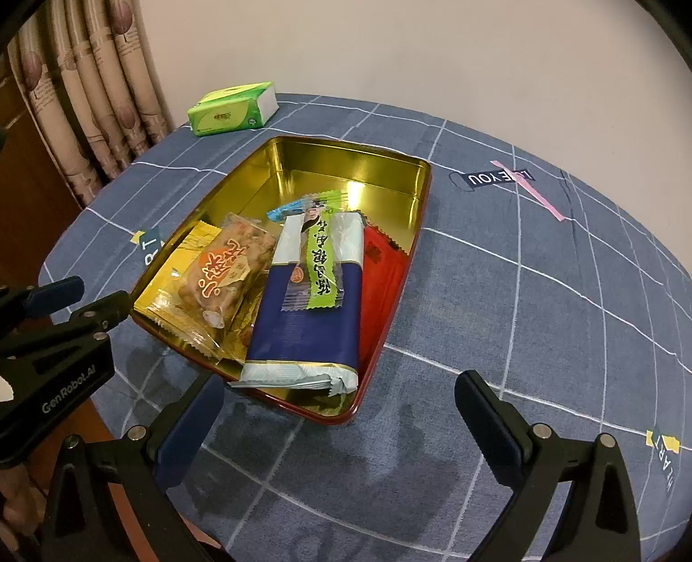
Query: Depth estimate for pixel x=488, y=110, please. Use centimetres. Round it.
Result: about 36 cm
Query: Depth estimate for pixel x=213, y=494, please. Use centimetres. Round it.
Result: about 13 cm
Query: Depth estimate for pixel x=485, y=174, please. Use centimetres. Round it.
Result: about 32 cm
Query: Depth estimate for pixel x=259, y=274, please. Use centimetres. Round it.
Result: about 17 cm
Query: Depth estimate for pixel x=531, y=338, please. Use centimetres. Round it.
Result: about 19 cm
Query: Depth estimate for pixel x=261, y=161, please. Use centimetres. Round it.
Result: about 27 cm
